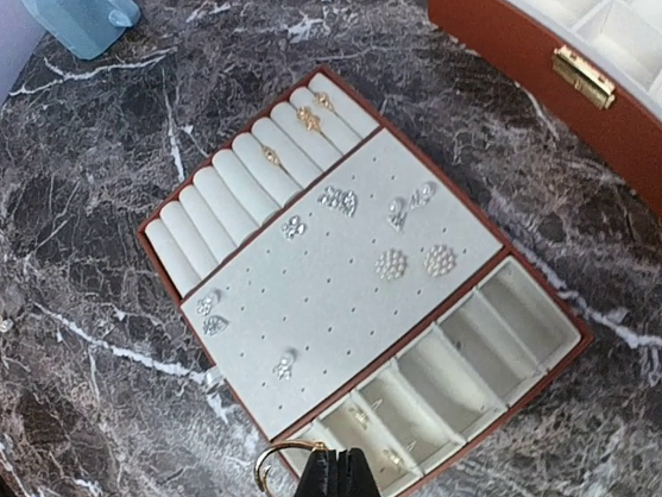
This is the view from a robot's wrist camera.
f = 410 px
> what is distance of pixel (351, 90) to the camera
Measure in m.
0.222 m
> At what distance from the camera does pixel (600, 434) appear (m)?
0.165 m
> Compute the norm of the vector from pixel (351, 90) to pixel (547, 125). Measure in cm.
11.8 cm
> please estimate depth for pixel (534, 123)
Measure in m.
0.214 m
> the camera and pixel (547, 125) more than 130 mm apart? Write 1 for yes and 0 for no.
1
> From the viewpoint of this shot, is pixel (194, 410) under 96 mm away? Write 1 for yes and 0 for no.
0
